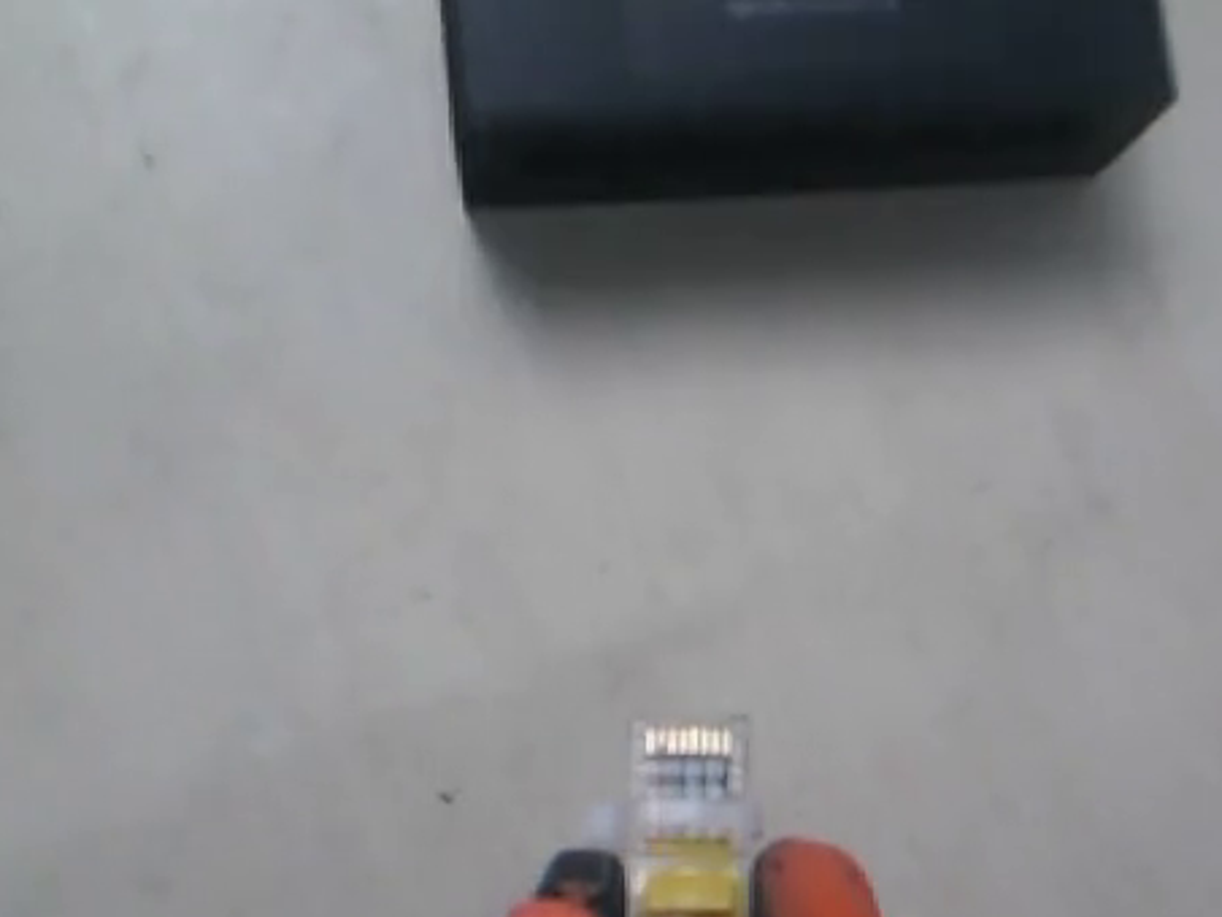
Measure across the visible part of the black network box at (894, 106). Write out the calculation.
True span ≈ 7.9 cm
Endpoints: (450, 106), (1169, 106)
Apparent span = 1169 − 450 = 719 px
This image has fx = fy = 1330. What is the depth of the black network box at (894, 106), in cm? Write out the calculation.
Distance from the camera = focal length × true span / apparent span = 1330 × 7.9 / 719 = 14.6 cm
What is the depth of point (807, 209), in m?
0.171
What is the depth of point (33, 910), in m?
0.151
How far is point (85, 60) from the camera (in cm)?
16.3
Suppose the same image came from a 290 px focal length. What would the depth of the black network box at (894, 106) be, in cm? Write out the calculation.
Distance from the camera = focal length × true span / apparent span = 290 × 7.9 / 719 = 3.2 cm
